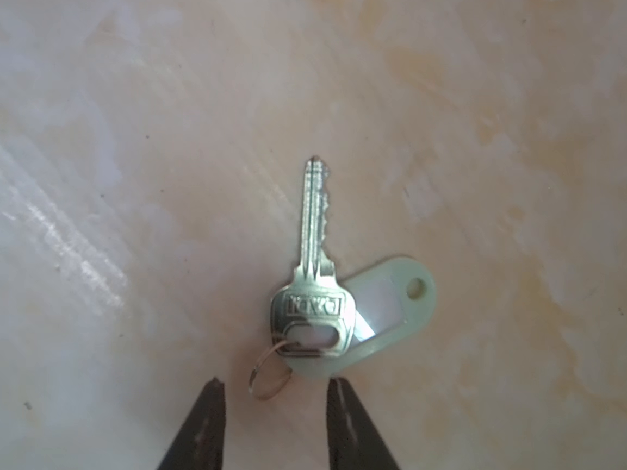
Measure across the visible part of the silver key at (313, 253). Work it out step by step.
Actual span ~ 5.5 cm
Edges: (313, 157), (313, 356)
Span in pixels = 356 - 157 = 199 px
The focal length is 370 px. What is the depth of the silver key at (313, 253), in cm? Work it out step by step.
Distance = focal length * actual span / span in pixels = 370 * 5.5 / 199 = 10.2 cm
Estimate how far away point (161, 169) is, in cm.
9.5
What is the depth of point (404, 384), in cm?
11.7
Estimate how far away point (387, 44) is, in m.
0.101
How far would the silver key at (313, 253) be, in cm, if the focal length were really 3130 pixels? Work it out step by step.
Distance = focal length * actual span / span in pixels = 3130 * 5.5 / 199 = 86.5 cm
